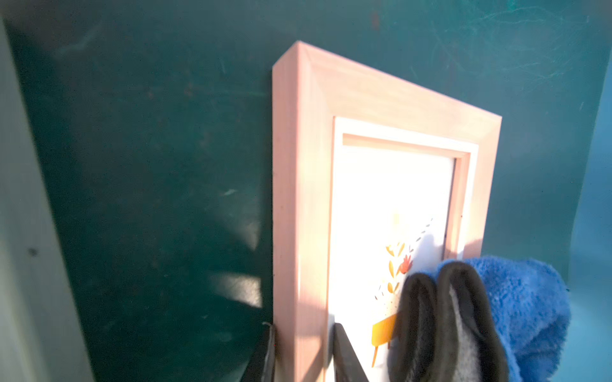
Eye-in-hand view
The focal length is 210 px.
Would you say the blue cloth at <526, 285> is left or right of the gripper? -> Right.
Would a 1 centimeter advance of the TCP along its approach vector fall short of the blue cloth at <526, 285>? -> Yes.
